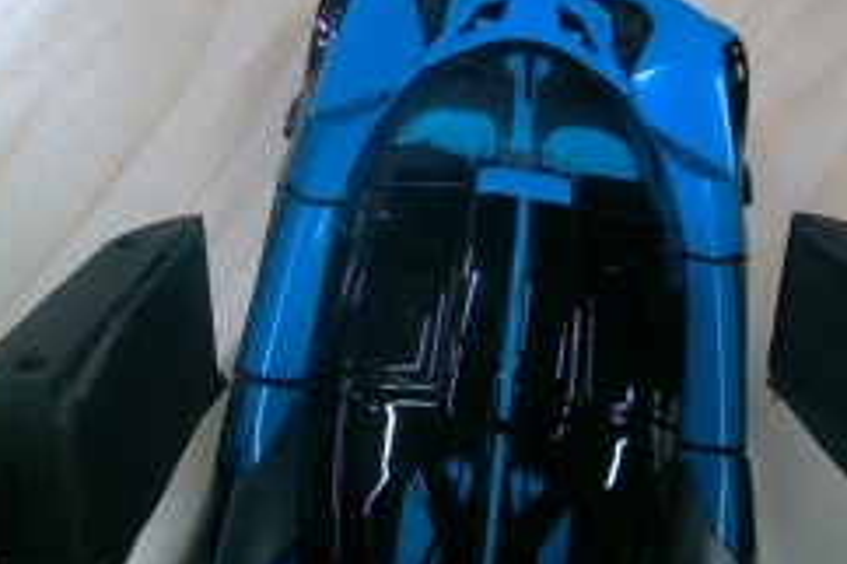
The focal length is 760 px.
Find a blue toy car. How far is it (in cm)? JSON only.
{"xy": [484, 478], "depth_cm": 7.2}
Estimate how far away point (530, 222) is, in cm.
7.9
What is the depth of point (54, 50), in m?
0.140
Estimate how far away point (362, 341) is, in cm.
7.7
